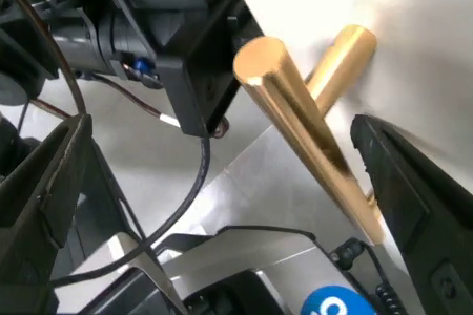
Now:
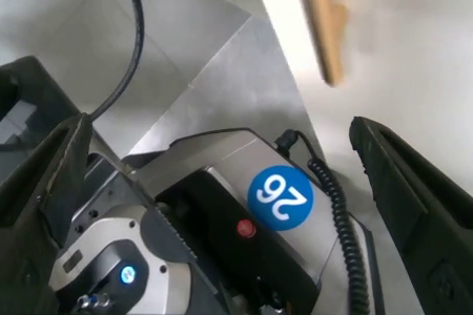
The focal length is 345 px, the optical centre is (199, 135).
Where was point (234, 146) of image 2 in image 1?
[289, 251]
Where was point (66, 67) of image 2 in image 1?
[127, 135]
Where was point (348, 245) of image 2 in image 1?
out of view
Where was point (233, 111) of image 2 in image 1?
[297, 185]
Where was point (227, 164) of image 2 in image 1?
[279, 271]
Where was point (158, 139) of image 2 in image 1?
[215, 201]
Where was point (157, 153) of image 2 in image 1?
[202, 238]
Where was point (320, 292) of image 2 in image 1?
out of view
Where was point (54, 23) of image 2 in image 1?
[117, 97]
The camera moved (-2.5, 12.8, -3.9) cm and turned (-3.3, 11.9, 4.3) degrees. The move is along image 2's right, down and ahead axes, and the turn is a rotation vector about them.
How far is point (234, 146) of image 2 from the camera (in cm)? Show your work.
Match in image 1: (289, 251)
Lens distortion: small
Corrected for the turn = (289, 251) rotated by (3.3, -11.9, -4.3) degrees = (222, 222)
Disparity in y = 222 - 146 = 76 px
Pixels from centre = 222 - 135 = 87 px
Depth = (focal length × move down - pixels from centre × move ahead) / disparity = (345 × 12.8 - 87 × (-3.9)) / 76 = (4416 - (-339.3)) / 76 = 4755.3 / 76 = 62.6 cm
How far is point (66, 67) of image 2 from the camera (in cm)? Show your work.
Match in image 1: (127, 135)
Lens distortion: small
Corrected for the turn = (127, 135) rotated by (3.3, -11.9, -4.3) degrees = (47, 123)
Disparity in y = 123 - 67 = 56 px
Pixels from centre = 123 - 135 = -12 px
Depth = (focal length × move down - pixels from centre × move ahead) / disparity = (345 × 12.8 - (-12) × (-3.9)) / 56 = (4416 - 46.8) / 56 = 4369.2 / 56 = 78.0 cm
